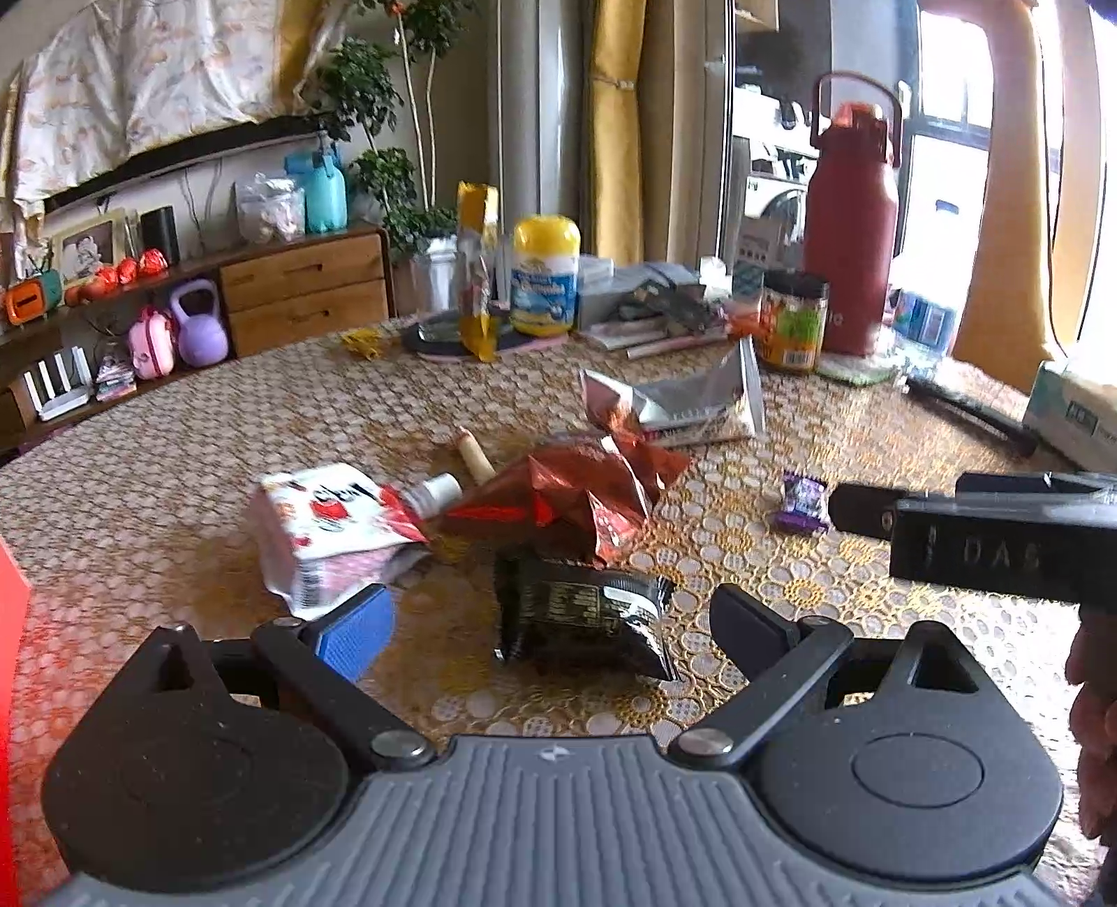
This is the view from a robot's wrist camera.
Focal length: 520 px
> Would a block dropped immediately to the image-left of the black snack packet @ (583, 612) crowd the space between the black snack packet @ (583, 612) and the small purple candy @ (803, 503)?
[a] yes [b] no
[b] no
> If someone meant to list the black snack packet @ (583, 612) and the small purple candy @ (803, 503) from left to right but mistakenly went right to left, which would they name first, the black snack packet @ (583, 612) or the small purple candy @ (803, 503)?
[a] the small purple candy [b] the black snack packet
[a] the small purple candy
